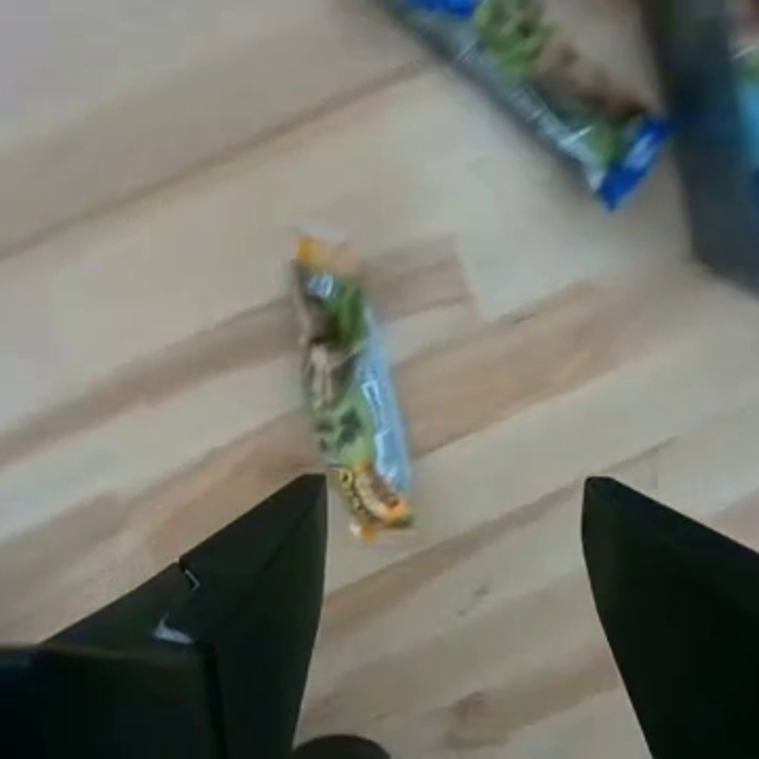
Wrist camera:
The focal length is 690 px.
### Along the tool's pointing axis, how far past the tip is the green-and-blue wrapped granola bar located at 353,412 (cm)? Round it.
14 cm

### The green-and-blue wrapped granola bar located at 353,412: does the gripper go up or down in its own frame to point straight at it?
down

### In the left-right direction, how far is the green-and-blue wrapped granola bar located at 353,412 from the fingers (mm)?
left: 26 mm

